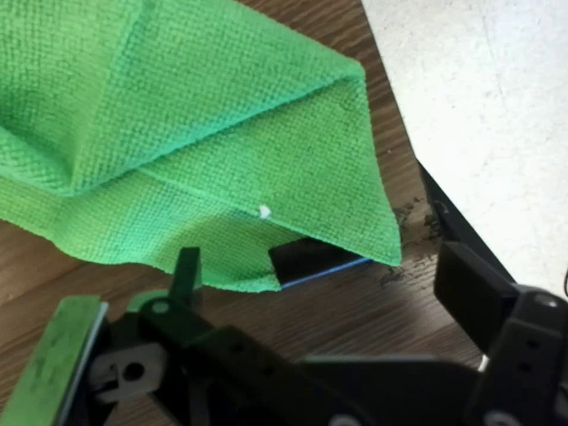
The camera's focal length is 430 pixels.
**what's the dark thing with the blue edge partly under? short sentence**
It's partly under the green cloth.

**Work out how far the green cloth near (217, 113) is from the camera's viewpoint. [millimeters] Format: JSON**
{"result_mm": 156}

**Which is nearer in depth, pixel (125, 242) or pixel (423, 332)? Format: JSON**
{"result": "pixel (125, 242)"}

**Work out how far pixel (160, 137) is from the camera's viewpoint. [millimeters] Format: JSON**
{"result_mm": 152}

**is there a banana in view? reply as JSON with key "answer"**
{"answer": "no"}

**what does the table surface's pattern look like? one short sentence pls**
It has a brown wood-grain pattern.

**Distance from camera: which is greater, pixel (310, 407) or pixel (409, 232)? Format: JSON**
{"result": "pixel (409, 232)"}

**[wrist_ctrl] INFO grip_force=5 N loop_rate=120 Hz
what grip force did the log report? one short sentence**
The log reported a grip force of 5 N.

